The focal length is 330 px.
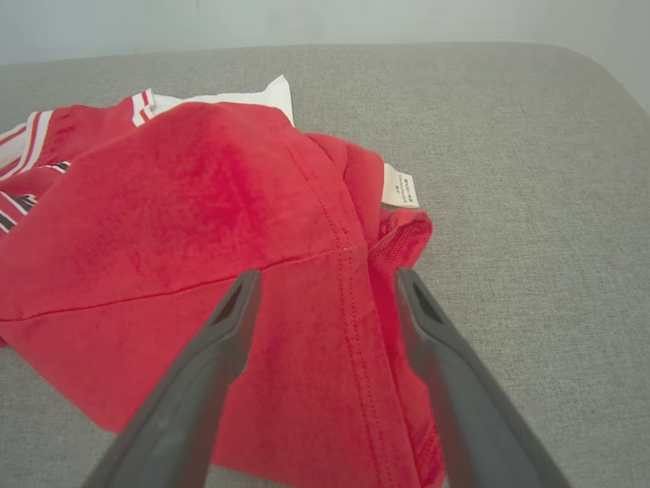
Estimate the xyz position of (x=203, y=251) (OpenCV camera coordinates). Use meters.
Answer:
(-0.064, 0.004, 0.177)

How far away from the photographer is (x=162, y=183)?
0.178 m

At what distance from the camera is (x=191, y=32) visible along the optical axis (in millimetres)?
502

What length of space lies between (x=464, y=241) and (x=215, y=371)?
179 millimetres

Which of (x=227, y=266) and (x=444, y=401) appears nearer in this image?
(x=444, y=401)

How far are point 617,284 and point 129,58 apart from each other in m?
0.474

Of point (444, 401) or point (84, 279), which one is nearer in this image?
point (444, 401)

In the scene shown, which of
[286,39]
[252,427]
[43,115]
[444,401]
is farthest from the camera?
[286,39]

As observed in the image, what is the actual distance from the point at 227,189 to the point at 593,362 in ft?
0.729

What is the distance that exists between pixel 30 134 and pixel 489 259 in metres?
0.345

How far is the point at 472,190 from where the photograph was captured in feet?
0.763

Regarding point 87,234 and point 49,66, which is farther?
point 49,66

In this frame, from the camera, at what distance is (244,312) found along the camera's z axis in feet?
0.303

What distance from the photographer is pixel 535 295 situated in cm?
18.9

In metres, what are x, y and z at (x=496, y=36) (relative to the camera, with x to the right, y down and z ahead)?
(0.257, -0.311, 0.498)

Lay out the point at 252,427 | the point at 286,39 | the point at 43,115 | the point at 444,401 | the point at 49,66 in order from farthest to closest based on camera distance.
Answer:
the point at 286,39 > the point at 49,66 > the point at 43,115 > the point at 252,427 > the point at 444,401

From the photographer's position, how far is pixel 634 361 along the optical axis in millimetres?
168

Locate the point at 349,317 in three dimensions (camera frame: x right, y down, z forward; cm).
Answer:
(1.2, 3.5, 15.6)

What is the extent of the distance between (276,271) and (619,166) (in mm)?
283

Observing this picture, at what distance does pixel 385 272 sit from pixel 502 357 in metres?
0.079

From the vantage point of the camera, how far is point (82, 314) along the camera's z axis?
0.550ft

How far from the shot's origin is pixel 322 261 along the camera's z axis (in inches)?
6.48

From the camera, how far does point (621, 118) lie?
0.956ft
